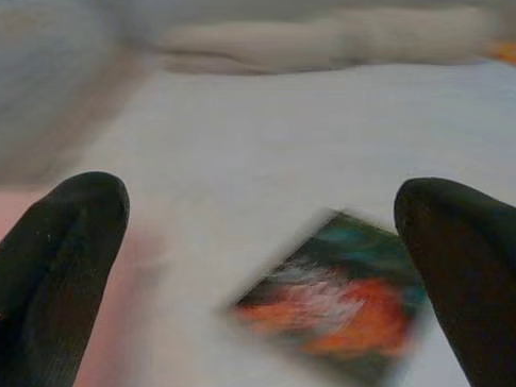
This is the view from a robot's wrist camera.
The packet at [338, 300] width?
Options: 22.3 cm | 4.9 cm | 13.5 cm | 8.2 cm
13.5 cm
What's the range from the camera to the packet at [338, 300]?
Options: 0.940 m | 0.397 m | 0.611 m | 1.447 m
0.397 m
